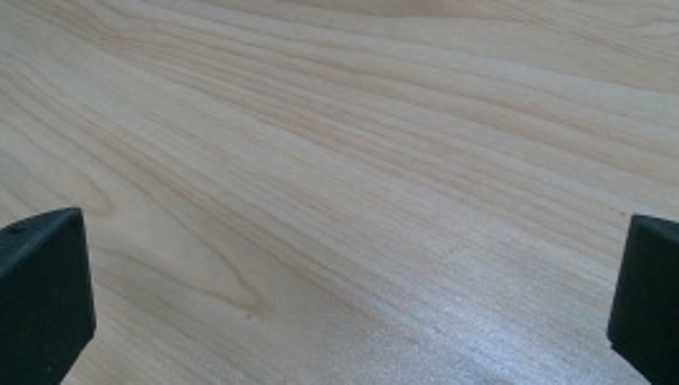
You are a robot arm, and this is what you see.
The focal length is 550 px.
camera-to-surface at column 355, row 49 minus camera-to-surface at column 583, row 163 in centimeters?
Answer: 3.7
The surface at column 171, row 74 closer than the surface at column 350, row 249?
Answer: no
How far does the camera sit from the surface at column 350, row 259 in centimeters?
Answer: 15.6
